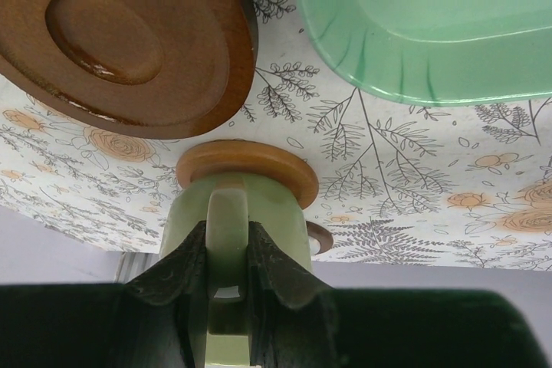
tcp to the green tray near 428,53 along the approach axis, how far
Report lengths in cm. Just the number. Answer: 1.5
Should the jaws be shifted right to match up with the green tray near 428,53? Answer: yes
